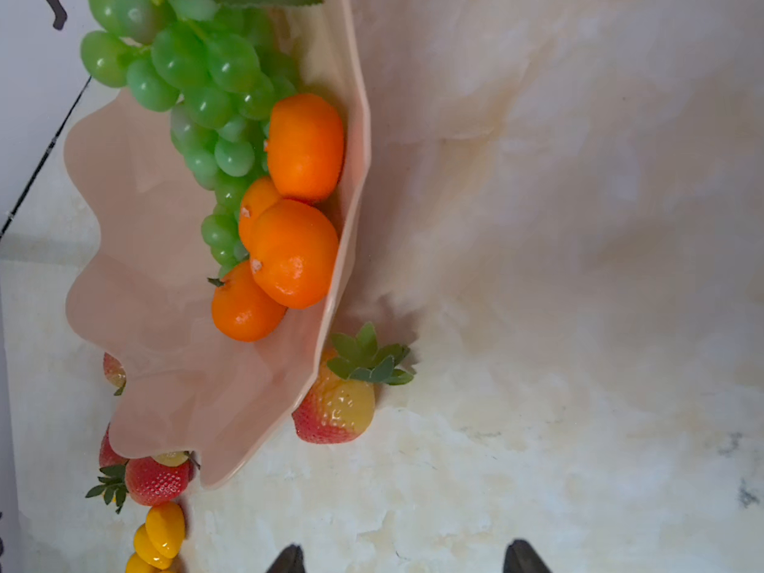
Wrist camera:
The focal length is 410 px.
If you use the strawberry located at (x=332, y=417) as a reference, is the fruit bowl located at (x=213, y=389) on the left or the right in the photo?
left
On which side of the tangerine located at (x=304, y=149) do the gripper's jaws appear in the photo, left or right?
right
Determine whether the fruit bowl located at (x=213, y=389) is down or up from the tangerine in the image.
down
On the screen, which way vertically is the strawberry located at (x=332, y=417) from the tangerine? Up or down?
down
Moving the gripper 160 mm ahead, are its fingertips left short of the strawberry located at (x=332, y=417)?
No
